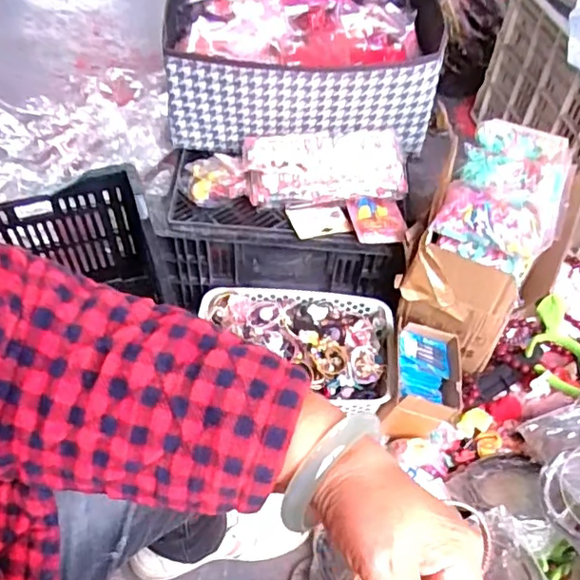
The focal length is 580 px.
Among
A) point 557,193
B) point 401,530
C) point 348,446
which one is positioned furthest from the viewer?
point 557,193

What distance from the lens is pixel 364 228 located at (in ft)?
2.797

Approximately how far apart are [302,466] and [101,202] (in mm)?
733

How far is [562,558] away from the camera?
0.707 metres

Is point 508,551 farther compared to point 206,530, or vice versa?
point 508,551

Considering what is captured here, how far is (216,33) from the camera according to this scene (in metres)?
0.939

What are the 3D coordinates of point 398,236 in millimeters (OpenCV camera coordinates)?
(155, -73, 841)

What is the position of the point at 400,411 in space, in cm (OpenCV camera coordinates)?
(15.8, 17.5, 80.8)

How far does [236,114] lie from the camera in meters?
0.919

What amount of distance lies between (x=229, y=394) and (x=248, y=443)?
0.089ft

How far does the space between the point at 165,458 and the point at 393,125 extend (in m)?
0.752

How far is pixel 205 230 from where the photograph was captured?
889mm

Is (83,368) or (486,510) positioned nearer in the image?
(83,368)

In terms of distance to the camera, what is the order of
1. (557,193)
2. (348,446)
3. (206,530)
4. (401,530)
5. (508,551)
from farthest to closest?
(557,193) > (508,551) > (206,530) > (348,446) > (401,530)

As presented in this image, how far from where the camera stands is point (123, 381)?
293mm

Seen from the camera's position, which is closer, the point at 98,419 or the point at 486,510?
the point at 98,419

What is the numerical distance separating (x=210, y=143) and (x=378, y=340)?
1.384 feet

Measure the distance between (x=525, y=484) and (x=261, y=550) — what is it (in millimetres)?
376

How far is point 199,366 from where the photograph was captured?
0.980 feet

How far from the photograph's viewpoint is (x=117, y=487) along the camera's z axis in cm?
30.7

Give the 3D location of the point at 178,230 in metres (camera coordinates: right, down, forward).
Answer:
(-0.168, -0.085, 0.887)

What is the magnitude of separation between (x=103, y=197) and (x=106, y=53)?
0.889 meters

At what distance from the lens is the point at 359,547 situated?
0.807 ft
